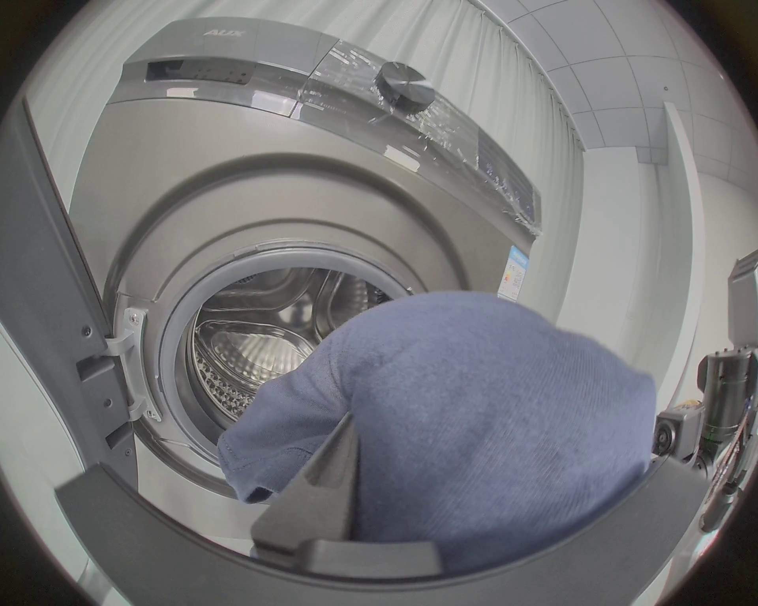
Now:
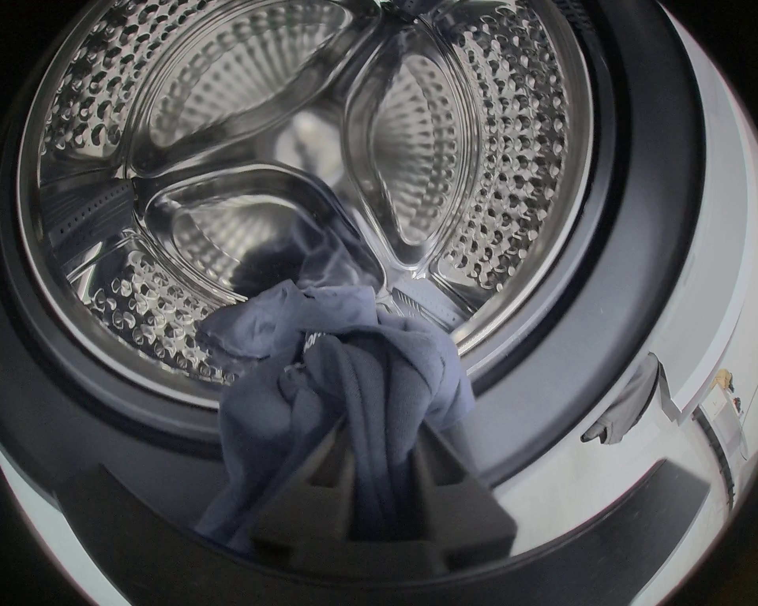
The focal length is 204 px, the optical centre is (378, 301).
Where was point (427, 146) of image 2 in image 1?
[361, 303]
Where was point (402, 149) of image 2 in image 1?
[345, 308]
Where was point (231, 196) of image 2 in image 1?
[253, 329]
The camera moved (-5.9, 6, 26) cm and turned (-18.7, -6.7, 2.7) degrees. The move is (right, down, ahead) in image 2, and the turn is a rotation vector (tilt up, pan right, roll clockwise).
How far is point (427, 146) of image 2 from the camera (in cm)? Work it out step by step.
Same point in image 1: (361, 303)
Lens distortion: too large to triangulate
Depth by eye ~ 25.3 cm
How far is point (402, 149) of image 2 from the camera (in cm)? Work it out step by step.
Same point in image 1: (345, 308)
Lens distortion: too large to triangulate
Depth by eye ~ 23.8 cm
